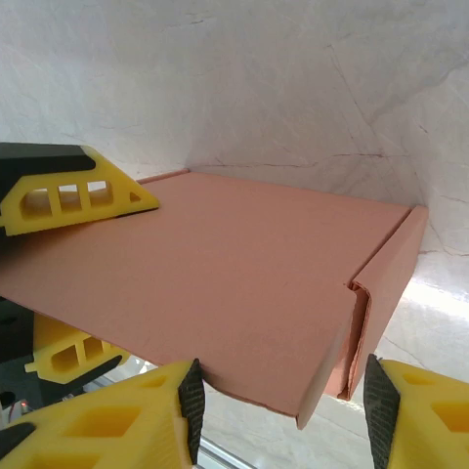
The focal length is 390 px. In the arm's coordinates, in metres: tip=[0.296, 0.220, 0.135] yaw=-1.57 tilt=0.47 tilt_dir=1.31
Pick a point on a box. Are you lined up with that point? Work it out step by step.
Box: at (215, 282)
Spot straight below the gripper: (285, 380)
Offset right in the picture: about -0.034 m
Offset up in the picture: about 0.010 m
Picture right, in the arm's axes = (cos(yaw), sin(yaw)) = (cos(-1.57), sin(-1.57)) = (0.001, -1.000)
Picture up, in the arm's axes = (-sin(yaw), cos(yaw)) = (1.000, 0.001)
Move = offset right * picture right + offset up * picture up = -0.034 * (0.001, -1.000) + 0.010 * (1.000, 0.001) = (0.010, 0.034) m
New position = tip + move = (0.296, 0.220) + (0.010, 0.034) = (0.306, 0.254) m
Length of the move = sqrt(0.010^2 + 0.034^2) = 0.035 m
Lined up (within 0.02 m)? 0.035 >= 0.02, so no
